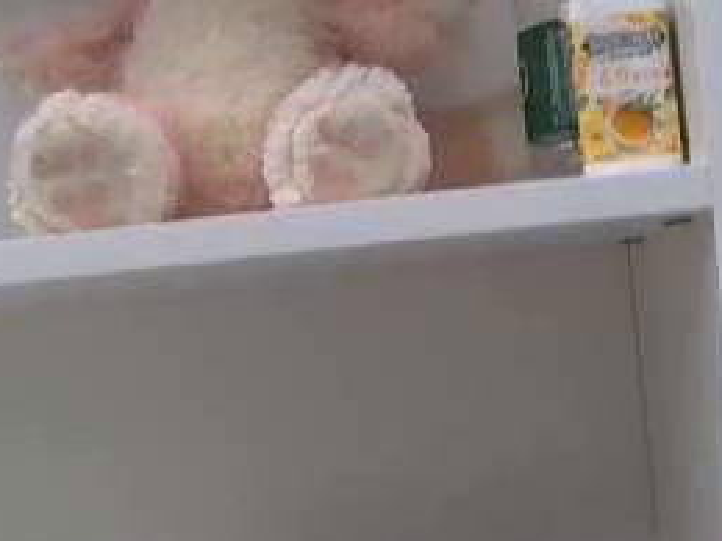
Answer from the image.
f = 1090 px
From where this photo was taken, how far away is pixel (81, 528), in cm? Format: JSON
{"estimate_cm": 69}
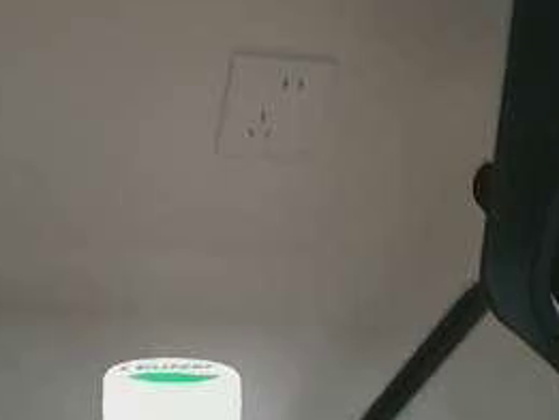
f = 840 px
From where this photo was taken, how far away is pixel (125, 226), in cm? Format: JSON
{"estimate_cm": 75}
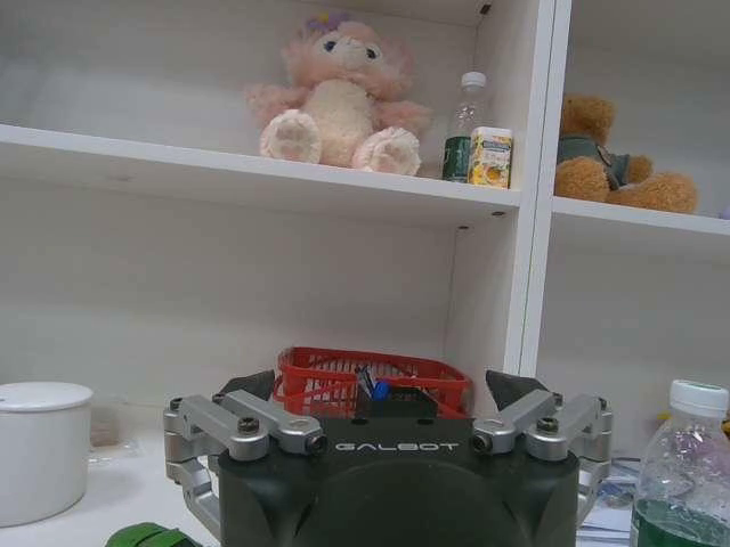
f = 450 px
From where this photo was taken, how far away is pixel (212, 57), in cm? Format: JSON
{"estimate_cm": 71}
